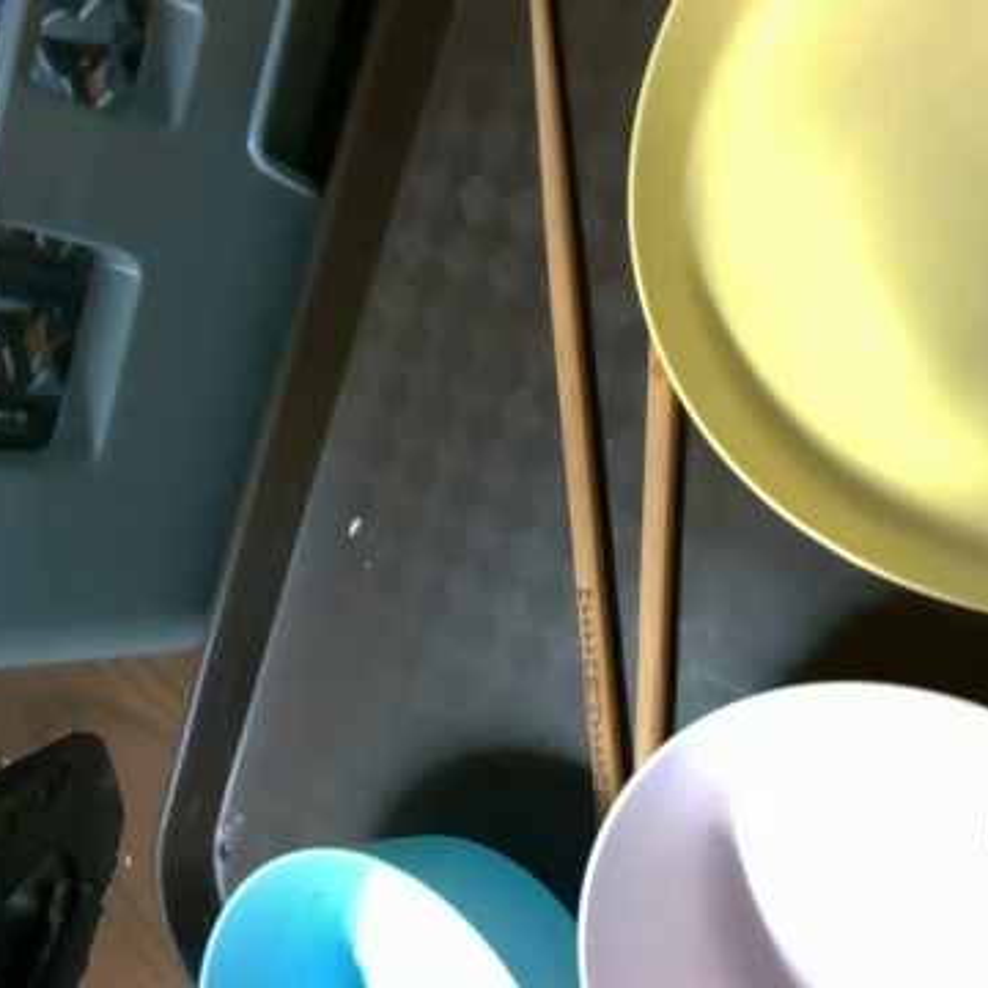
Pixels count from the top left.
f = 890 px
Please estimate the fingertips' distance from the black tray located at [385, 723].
approx 184 millimeters
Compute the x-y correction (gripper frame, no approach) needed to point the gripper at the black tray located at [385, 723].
left: 50 millimeters; down: 105 millimeters
